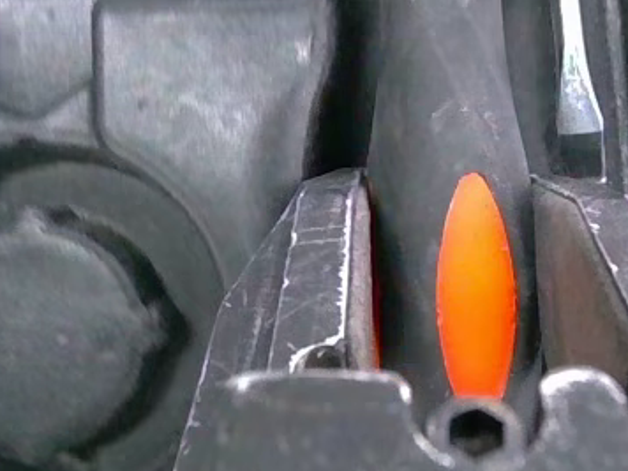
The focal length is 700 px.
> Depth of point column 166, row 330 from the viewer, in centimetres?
Approximately 10.0 centimetres
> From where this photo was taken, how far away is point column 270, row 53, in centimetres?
Approximately 9.9 centimetres
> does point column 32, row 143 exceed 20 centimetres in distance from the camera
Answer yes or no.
No
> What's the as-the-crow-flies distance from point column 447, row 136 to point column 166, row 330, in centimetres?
Approximately 4.6 centimetres
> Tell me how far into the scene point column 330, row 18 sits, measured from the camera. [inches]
Approximately 3.9 inches
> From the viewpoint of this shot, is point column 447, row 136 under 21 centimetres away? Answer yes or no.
Yes
